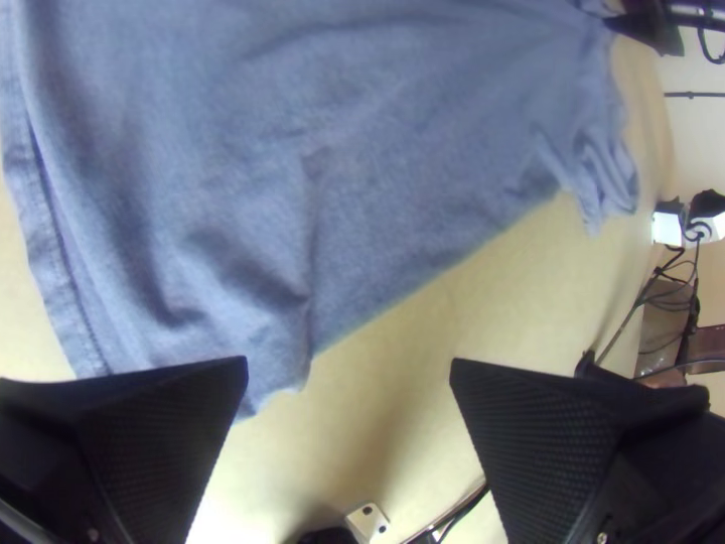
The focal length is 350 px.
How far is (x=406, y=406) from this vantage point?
226mm

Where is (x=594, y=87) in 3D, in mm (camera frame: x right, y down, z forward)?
(267, -211, 289)

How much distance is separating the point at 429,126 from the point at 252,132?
0.106 meters

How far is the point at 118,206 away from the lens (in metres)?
0.129

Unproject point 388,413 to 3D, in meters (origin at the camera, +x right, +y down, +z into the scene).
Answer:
(0.018, 0.095, 0.220)

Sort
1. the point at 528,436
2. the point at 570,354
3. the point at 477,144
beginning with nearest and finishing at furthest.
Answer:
the point at 528,436 → the point at 477,144 → the point at 570,354

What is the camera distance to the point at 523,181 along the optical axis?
24.3 centimetres

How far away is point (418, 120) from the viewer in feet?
0.632

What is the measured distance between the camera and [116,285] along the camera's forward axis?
0.134 m

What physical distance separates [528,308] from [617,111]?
0.962ft

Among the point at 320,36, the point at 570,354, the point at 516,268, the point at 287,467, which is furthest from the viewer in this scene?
the point at 570,354

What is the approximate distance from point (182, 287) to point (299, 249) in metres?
0.062

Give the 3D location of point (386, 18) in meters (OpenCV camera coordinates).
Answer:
(0.016, -0.155, 0.171)

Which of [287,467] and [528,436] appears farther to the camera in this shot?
[287,467]

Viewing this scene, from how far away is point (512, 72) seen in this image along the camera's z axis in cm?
22.5

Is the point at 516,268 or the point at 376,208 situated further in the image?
the point at 516,268

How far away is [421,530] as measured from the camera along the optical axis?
272 mm

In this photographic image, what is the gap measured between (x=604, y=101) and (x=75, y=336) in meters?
0.520

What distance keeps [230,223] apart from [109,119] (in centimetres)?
8.2

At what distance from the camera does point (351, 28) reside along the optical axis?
0.164 m

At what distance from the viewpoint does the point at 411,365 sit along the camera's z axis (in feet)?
0.725

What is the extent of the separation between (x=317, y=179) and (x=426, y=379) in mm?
150

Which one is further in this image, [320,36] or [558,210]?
[558,210]
